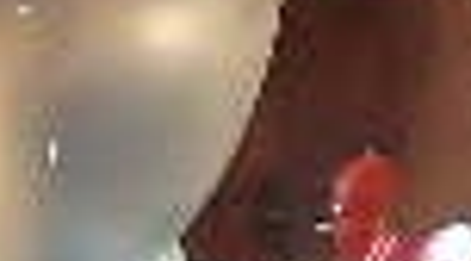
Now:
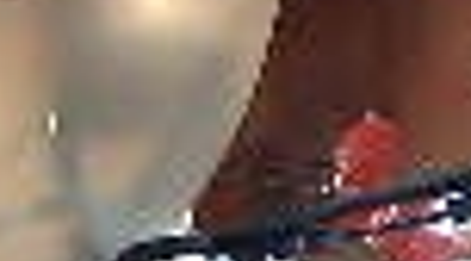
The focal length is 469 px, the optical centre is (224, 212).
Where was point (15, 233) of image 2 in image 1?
[14, 250]
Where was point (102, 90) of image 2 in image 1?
[101, 119]
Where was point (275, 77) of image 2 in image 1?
[272, 109]
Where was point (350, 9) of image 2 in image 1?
[354, 45]
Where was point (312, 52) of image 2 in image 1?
[312, 85]
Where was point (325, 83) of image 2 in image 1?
[324, 116]
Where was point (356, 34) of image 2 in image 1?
[359, 70]
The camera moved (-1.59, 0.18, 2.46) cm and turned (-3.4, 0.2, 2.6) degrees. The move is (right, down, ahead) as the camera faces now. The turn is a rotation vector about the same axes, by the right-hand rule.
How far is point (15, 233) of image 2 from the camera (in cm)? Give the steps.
Match in image 1: (14, 250)
Lens distortion: too large to triangulate
Depth by eye ~ 35.8 cm
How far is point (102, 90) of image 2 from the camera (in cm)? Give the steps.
Match in image 1: (101, 119)
Lens distortion: too large to triangulate
Depth by eye ~ 39.2 cm
